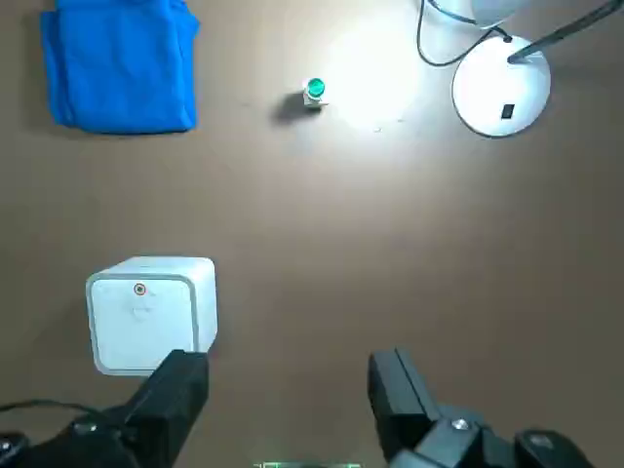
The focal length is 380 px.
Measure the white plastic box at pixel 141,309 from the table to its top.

Roughly 0.122 meters.

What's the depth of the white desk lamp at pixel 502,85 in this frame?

Roughly 0.540 meters.

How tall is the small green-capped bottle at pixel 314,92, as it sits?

Roughly 0.076 meters.

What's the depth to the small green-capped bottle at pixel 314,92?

Roughly 0.484 meters.

